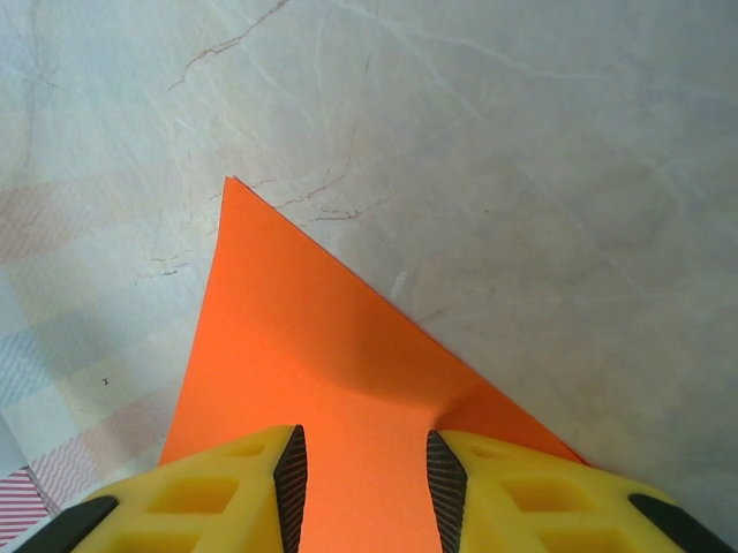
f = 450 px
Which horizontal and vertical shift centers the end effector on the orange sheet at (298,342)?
1.7 cm to the left; 1.2 cm up.

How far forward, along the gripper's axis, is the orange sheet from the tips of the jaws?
2.1 cm.

